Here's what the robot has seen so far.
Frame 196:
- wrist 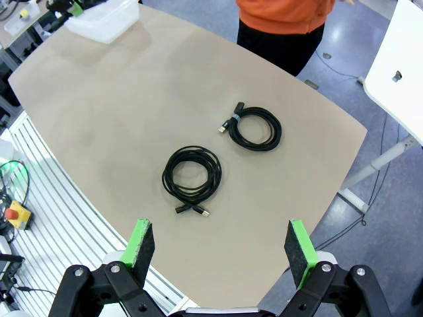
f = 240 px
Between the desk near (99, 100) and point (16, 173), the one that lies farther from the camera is point (16, 173).
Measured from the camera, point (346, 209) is 1.349 metres away.
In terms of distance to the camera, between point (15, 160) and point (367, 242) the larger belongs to point (367, 242).
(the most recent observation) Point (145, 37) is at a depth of 0.698 metres.
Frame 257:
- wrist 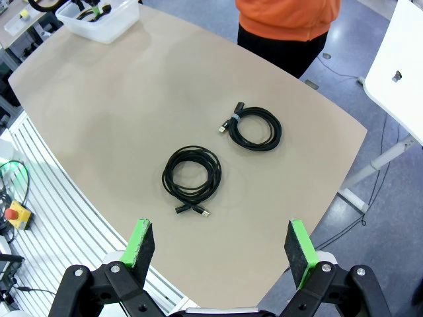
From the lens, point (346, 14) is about 2.047 metres away.
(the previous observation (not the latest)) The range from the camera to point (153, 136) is 0.568 metres.
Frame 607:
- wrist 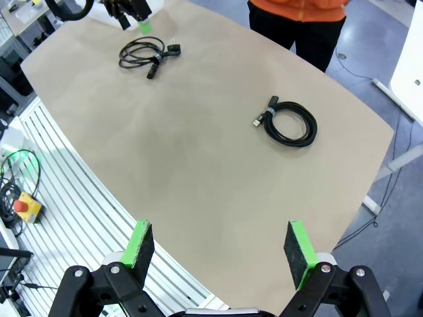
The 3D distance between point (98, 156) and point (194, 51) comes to 0.384 metres.
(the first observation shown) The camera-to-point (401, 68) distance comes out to 0.646 metres.
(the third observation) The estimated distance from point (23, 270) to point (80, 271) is 0.828 metres.
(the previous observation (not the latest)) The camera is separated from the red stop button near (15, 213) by 0.579 metres.
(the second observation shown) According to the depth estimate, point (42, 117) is 0.613 metres from the camera.
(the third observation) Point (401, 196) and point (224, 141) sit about 1.563 metres from each other.
